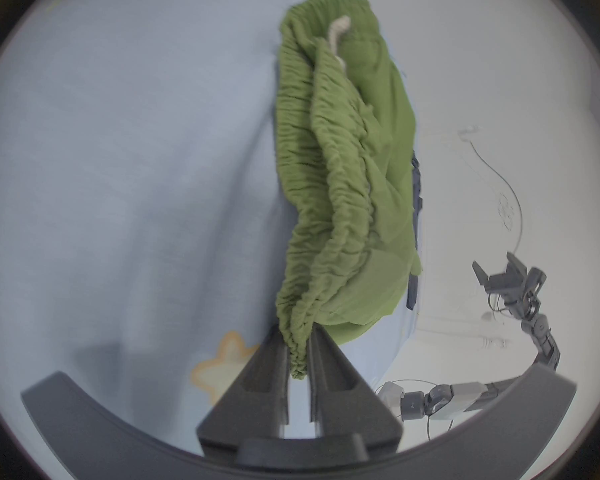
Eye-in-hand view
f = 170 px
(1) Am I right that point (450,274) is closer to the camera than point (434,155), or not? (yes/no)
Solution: yes
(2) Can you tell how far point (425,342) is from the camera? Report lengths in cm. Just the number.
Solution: 69.4
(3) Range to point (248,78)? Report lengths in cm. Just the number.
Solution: 6.3
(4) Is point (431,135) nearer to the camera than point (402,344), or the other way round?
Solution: point (402,344)
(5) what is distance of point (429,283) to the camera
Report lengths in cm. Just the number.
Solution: 81.1
